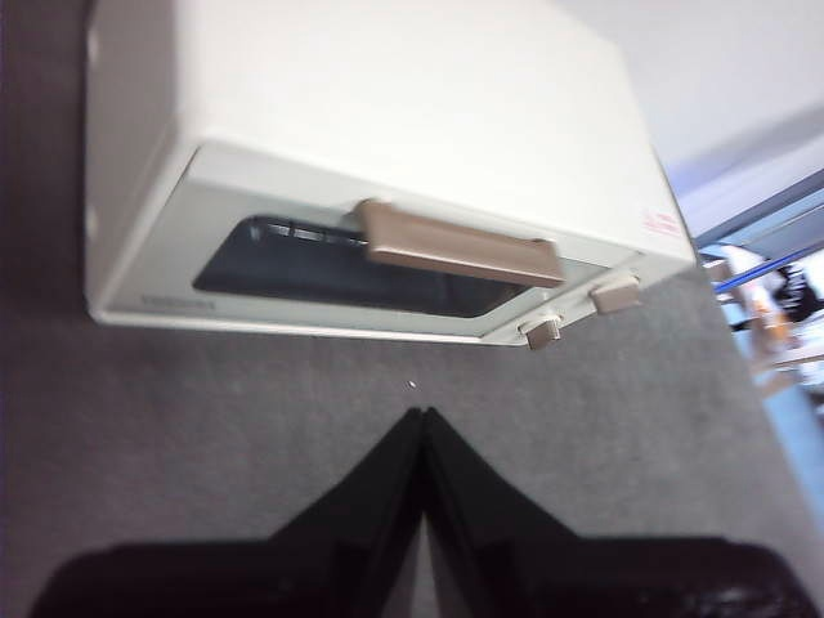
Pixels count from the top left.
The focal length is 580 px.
Q: Where is the oven near (388, 142) left-right relative to the gripper fingers, and how far?
A: Left by 17 mm.
Q: vertical gripper-frame offset to the oven near (388, 142)?
A. down by 49 mm
B. up by 49 mm
A: B. up by 49 mm
